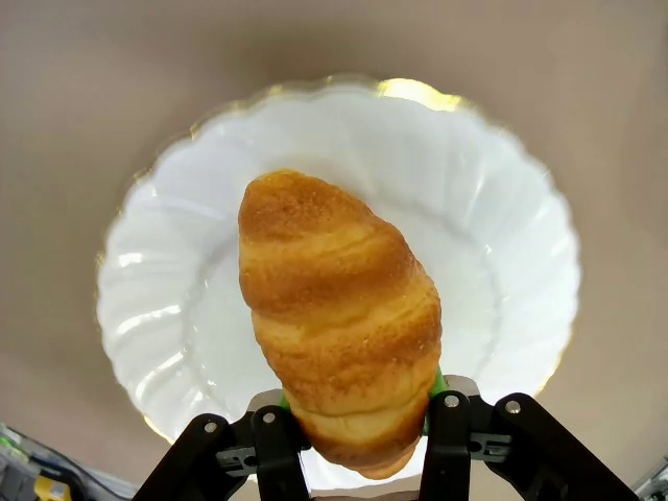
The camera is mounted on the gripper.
[request] For this image, determine the depth of pixel (336, 431).
[a] 1 cm [b] 10 cm [c] 5 cm [d] 3 cm
[reply] b
[request] Tell me how far it is between pixel (522, 91) and pixel (324, 306).
[a] 11 cm [b] 21 cm [c] 6 cm
[reply] a
[request] At what distance from the camera does pixel (522, 91) appear?
[a] 4 cm [b] 12 cm [c] 22 cm [d] 7 cm
[reply] b
[request] Does pixel (86, 242) lie farther from the camera than pixel (551, 395)?
[a] Yes [b] No
[reply] b
[request] Can you see whether pixel (324, 306) or pixel (494, 242) is farther from the camera?
[a] pixel (324, 306) [b] pixel (494, 242)
[reply] b
